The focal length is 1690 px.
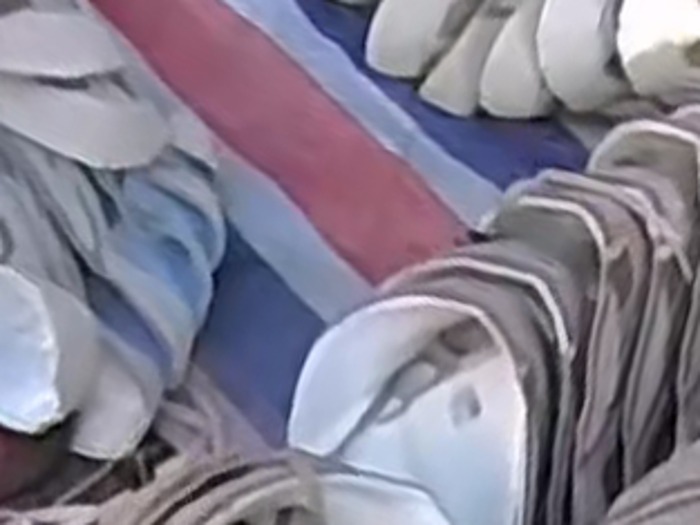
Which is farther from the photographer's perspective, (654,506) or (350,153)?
(350,153)

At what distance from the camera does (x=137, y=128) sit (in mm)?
954

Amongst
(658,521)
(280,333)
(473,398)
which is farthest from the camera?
(280,333)

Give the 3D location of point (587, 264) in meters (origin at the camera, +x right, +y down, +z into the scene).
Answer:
(0.123, 0.001, 0.871)

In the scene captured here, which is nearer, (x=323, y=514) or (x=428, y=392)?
(x=323, y=514)

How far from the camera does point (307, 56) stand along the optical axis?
3.722ft

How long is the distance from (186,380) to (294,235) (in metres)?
0.127

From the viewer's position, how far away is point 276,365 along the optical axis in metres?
1.014

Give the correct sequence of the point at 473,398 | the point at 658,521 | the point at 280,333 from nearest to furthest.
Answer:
the point at 658,521
the point at 473,398
the point at 280,333

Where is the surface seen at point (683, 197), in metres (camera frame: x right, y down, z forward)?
(0.175, -0.034, 0.883)

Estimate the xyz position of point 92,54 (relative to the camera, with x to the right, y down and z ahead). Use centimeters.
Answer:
(-14.1, -11.4, 93.9)

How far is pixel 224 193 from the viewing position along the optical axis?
101.5 centimetres

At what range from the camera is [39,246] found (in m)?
0.885

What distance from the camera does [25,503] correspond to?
3.103 feet

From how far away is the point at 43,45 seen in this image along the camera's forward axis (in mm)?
924

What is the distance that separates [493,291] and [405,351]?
0.109 m

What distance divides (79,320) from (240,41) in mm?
332

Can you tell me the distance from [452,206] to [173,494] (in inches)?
11.87

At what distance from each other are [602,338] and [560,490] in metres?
0.080

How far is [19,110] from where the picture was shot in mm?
923

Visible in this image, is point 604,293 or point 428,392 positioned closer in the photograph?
point 604,293

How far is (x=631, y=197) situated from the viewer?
2.897 ft

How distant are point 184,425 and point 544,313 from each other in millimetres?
234
